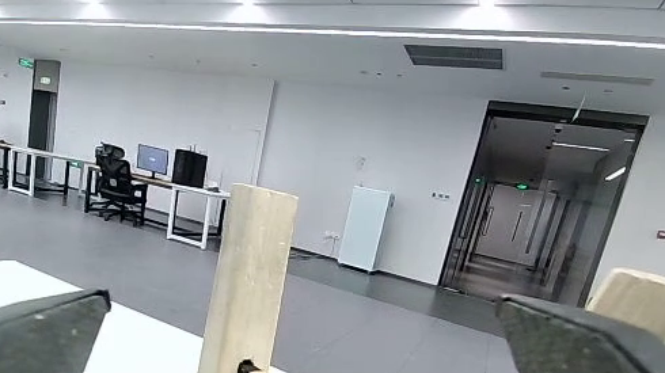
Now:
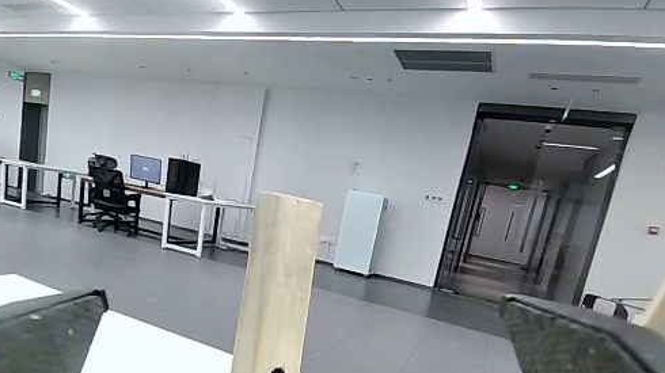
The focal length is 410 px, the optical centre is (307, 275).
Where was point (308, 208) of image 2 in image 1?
[283, 201]
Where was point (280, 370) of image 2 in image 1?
[248, 362]
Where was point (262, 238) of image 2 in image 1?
[234, 229]
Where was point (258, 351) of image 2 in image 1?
[226, 343]
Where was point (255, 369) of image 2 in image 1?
[223, 360]
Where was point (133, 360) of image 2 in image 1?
[122, 348]
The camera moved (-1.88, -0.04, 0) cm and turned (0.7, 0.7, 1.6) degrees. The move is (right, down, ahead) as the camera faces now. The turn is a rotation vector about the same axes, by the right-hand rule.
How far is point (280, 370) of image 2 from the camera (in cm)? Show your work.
In image 1: (248, 362)
Lens distortion: small
With the camera's turn undone = (248, 362) rotated by (-0.7, -0.7, -1.6) degrees = (245, 369)
Disparity in x = 245 - 280 = -35 px
Pixels from centre = 245 - 307 = -62 px
Depth = (focal length * move right - pixels from centre * move ahead) / disparity = (410 * (-1.88) - (-62) * 0) / (-35) = (-770.8 - 0) / (-35) = -770.8 / (-35) = 22.0 cm
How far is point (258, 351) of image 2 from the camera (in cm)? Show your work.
In image 1: (226, 343)
Lens distortion: small
With the camera's turn undone = (226, 343) rotated by (-0.7, -0.7, -1.6) degrees = (223, 351)
Disparity in x = 223 - 258 = -35 px
Pixels from centre = 223 - 307 = -84 px
Depth = (focal length * move right - pixels from centre * move ahead) / disparity = (410 * (-1.88) - (-84) * 0) / (-35) = (-770.8 - 0) / (-35) = -770.8 / (-35) = 22.0 cm
